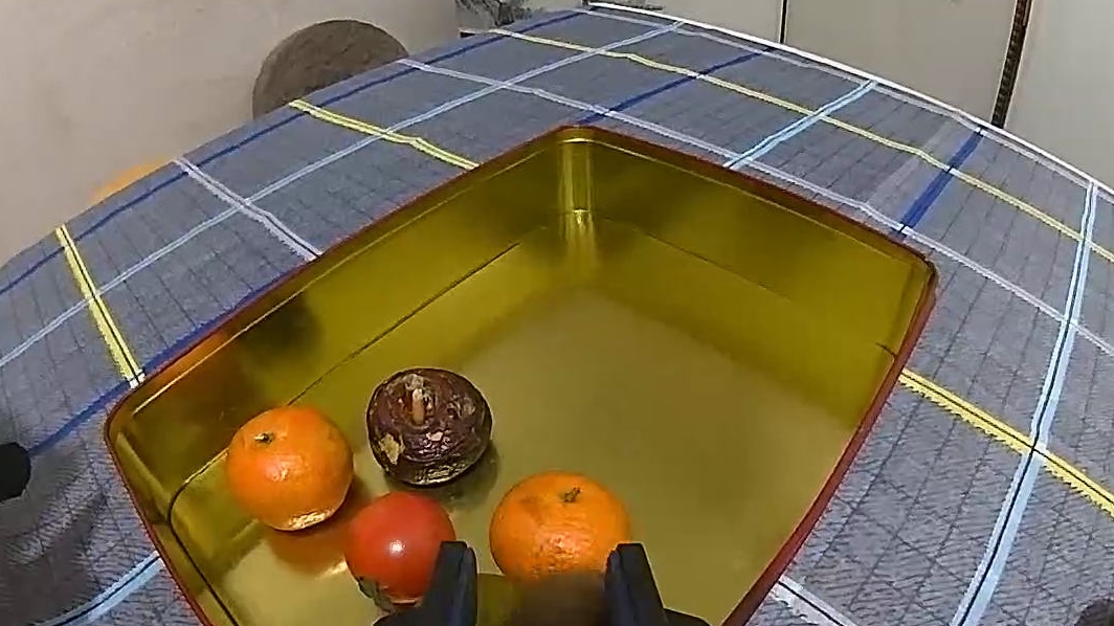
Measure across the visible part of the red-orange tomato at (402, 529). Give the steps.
Physical size ~ 3.1 cm
Edge pixels: (367, 593), (422, 495)
Size in the image = sqrt((422 - 367)**2 + (593 - 495)**2) = 112 px
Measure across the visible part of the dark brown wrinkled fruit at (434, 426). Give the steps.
Physical size ~ 3.9 cm
Edge pixels: (368, 426), (491, 426)
Size in the image = 491 - 368 = 123 px
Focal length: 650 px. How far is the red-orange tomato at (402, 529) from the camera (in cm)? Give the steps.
Distance from the camera = focal length * physical size / size in the image = 650 * 3.1 / 112 = 18.0 cm
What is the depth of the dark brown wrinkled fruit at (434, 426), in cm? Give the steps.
Distance from the camera = focal length * physical size / size in the image = 650 * 3.9 / 123 = 20.6 cm
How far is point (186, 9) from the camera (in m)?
1.169
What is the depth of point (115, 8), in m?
1.048
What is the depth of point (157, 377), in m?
0.182
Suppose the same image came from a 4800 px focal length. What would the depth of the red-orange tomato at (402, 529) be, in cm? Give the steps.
Distance from the camera = focal length * physical size / size in the image = 4800 * 3.1 / 112 = 132.9 cm
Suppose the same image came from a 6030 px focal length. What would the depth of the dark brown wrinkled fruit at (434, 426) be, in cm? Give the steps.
Distance from the camera = focal length * physical size / size in the image = 6030 * 3.9 / 123 = 191.2 cm
